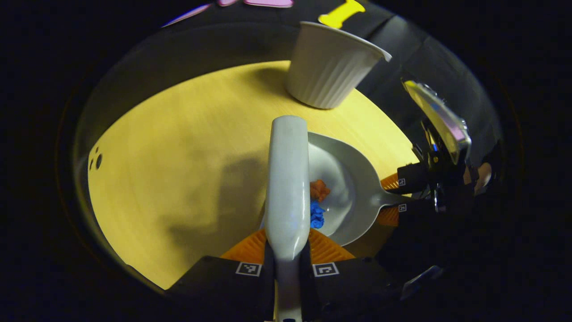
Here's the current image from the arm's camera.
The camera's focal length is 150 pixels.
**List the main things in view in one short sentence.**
In view are a grey dustpan-like scoop with orange and blue scraps in it, a pale grey handle, a white ribbed container and orange-tipped grippers on a yellowish table.

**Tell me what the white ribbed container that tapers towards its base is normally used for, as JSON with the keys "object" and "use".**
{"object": "white ribbed container", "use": "holding things such as rubbish"}

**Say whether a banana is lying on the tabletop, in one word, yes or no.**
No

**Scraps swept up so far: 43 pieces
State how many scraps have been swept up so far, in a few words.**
43 pieces

**I want to know how far the dustpan seen at (353,179) is from the point seen at (287,179). Give it in centimetres. Answer in a sentence.**
From the dustpan seen at (353,179) to the point seen at (287,179) it is 18.9cm.

